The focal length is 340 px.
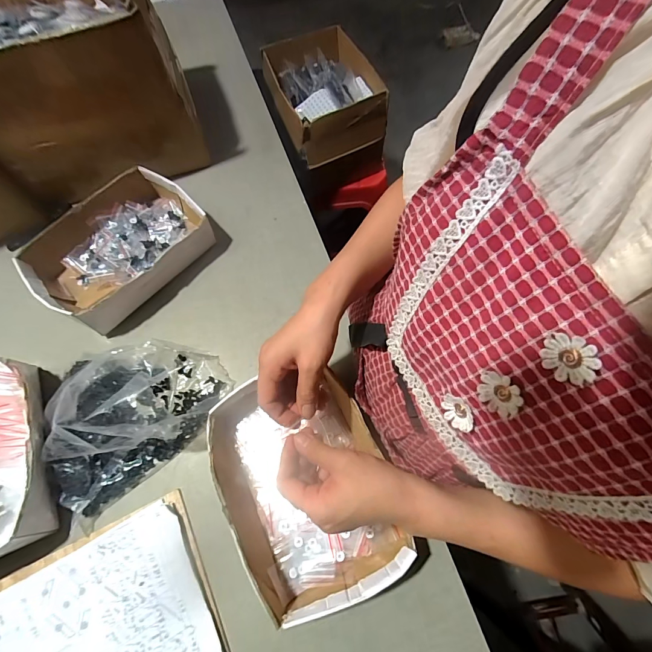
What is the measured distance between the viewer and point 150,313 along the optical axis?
1.772 feet

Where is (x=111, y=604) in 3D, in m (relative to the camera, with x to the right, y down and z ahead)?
(-0.244, 0.318, 0.389)

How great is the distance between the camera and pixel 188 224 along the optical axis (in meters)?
0.593

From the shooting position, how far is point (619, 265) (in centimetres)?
17.8

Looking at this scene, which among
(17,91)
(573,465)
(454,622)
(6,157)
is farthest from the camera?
(6,157)

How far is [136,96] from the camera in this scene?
499mm

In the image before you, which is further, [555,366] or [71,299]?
[71,299]

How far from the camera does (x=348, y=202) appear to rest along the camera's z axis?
1.071 meters

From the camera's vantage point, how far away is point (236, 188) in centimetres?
63.5

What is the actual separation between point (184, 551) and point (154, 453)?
0.123 m

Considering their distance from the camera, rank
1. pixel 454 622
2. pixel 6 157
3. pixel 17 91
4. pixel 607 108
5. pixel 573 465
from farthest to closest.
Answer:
1. pixel 6 157
2. pixel 17 91
3. pixel 454 622
4. pixel 573 465
5. pixel 607 108

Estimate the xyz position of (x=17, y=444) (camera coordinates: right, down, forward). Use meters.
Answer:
(-0.389, 0.150, 0.430)

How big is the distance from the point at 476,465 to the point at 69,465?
46.6 centimetres

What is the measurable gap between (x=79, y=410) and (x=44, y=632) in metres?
0.254

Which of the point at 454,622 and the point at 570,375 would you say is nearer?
the point at 570,375

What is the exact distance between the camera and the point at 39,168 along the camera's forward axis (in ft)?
1.887

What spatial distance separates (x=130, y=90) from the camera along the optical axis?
19.18 inches

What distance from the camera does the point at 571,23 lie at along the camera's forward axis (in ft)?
0.521

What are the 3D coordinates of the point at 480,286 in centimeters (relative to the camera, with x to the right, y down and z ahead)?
(9.4, -2.4, 20.6)

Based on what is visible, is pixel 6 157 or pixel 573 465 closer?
pixel 573 465

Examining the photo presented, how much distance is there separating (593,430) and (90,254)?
67.4 cm

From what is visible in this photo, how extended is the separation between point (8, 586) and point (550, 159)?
0.657 metres

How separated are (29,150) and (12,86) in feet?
0.343
